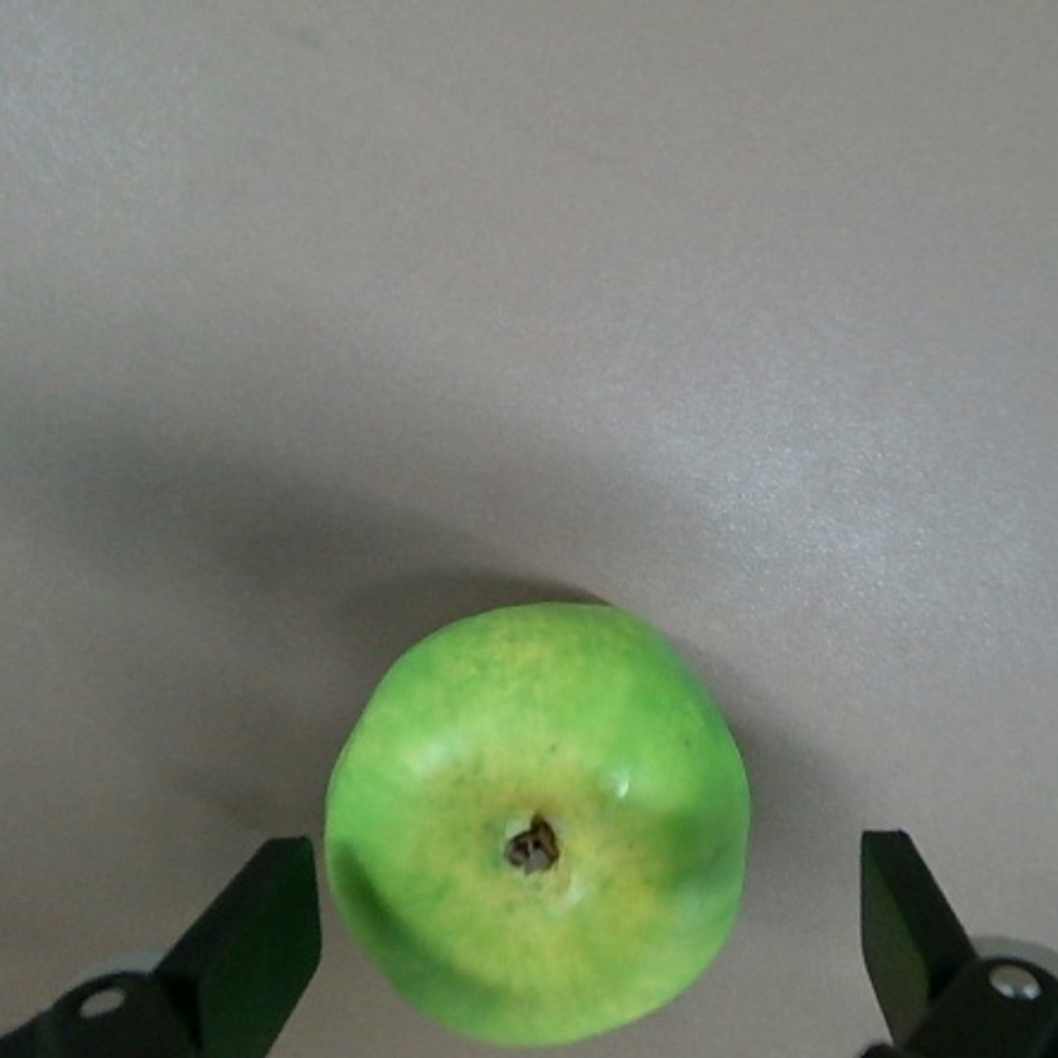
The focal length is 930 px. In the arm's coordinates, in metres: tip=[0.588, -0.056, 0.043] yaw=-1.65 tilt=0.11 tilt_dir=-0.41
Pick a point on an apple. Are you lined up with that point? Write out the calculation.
Apple: at (538, 827)
Going straight down, the gripper lands at: (589, 851)
Error right in the image ≈ -0.007 m
Error up in the image ≈ 0.012 m
Image right, in the arm's axes = (cos(yaw), sin(yaw)) = (cos(-1.65), sin(-1.65)) = (-0.079, -0.997)
Image up, in the arm's axes = (-sin(yaw), cos(yaw)) = (0.997, -0.079)
Move = error right × image right + error up × image up = -0.007 × (-0.079, -0.997) + 0.012 × (0.997, -0.079) = (0.013, 0.006) m
Target = tip + move = (0.588, -0.056) + (0.013, 0.006) = (0.601, -0.050) m
Length of the move = √(0.013² + 0.006²) = 0.014 m
Lined up (within 0.02 m)? 0.014 < 0.02, so yes
